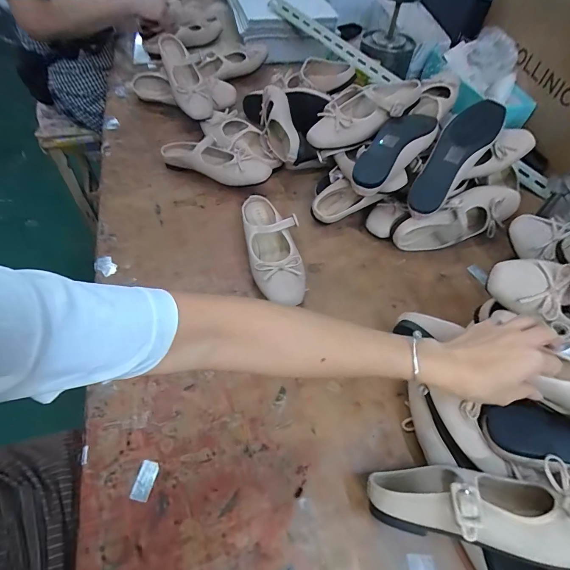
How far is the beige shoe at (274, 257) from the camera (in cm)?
56.5
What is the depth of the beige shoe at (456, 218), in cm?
59.0
